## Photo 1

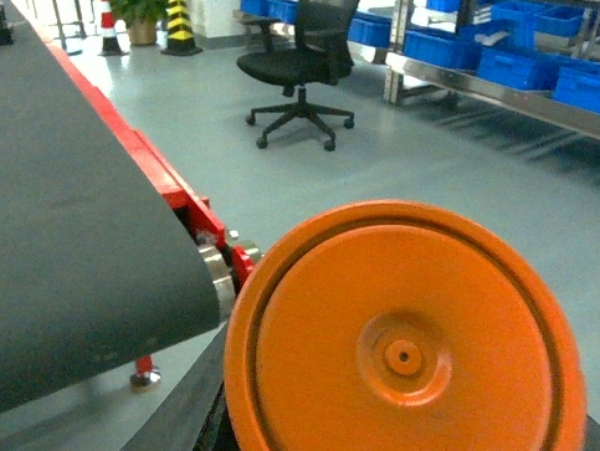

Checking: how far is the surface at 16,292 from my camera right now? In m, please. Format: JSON {"value_m": 0.44}
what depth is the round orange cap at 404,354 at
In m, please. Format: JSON {"value_m": 0.07}
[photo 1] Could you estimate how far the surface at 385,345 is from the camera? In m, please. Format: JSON {"value_m": 0.07}
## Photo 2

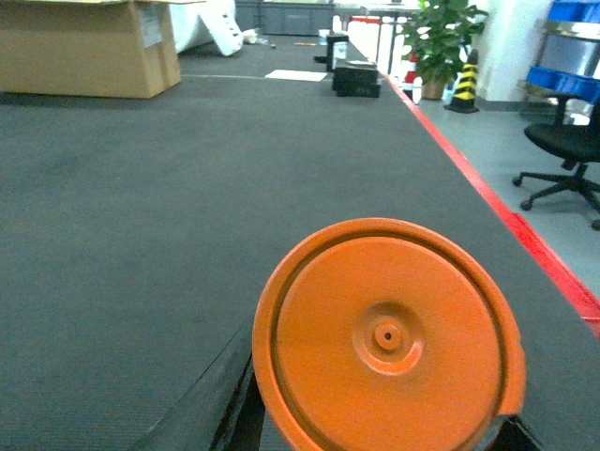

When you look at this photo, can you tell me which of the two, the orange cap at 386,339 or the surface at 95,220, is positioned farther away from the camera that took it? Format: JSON {"value": "surface at 95,220"}
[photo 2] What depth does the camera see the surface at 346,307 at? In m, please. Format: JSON {"value_m": 0.07}
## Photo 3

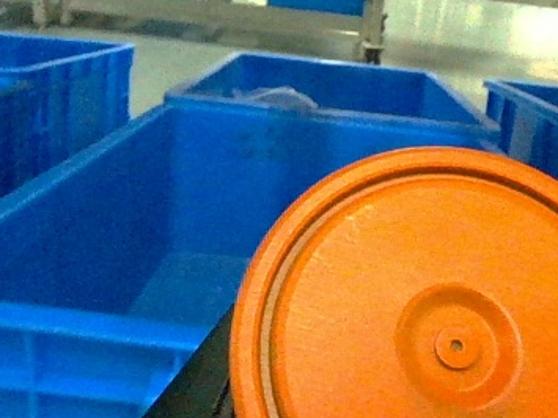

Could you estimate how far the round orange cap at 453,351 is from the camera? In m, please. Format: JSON {"value_m": 0.07}
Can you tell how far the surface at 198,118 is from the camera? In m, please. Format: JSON {"value_m": 0.62}
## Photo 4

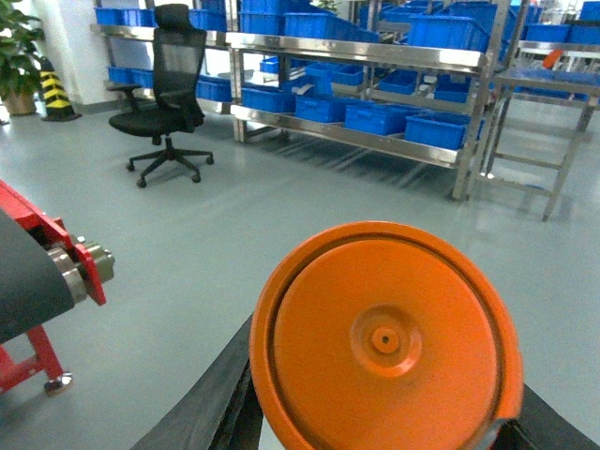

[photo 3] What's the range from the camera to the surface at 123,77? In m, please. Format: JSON {"value_m": 1.03}
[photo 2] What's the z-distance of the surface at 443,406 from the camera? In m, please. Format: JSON {"value_m": 0.06}
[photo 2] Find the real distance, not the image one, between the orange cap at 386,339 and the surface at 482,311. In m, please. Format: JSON {"value_m": 0.02}
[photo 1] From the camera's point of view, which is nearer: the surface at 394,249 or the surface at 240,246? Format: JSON {"value": "surface at 394,249"}
